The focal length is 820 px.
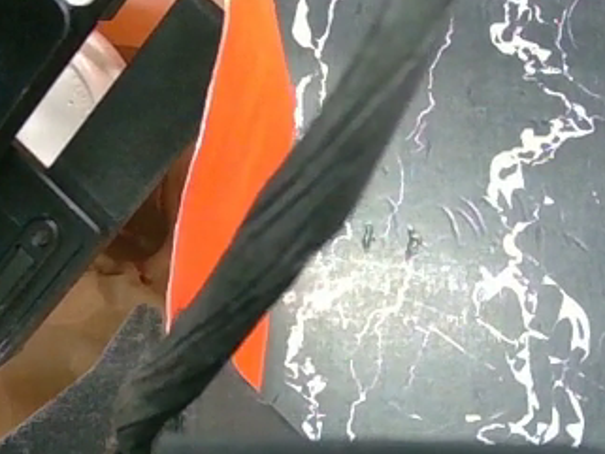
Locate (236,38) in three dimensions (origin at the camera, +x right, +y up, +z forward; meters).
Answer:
(-0.014, 0.038, 0.165)

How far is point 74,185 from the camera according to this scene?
17.8 centimetres

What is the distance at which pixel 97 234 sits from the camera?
0.576 feet

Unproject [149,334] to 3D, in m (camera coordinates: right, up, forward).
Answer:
(-0.024, -0.017, 0.126)

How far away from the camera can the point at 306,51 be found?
418mm

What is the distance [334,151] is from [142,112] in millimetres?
107

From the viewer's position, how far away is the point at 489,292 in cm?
39.5

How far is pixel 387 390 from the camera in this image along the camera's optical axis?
1.258ft

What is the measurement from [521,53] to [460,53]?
30 millimetres

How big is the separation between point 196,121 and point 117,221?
0.029m

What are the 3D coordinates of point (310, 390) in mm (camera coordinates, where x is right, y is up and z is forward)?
(2, -76, 382)

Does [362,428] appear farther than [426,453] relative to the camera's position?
Yes

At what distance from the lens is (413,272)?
1.299ft

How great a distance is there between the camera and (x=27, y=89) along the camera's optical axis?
0.507ft

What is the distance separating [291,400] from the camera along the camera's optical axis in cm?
38.1

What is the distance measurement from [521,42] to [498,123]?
0.045 m

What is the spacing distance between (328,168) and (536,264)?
0.342 metres

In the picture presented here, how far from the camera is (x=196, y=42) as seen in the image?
6.69 inches

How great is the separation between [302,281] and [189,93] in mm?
228
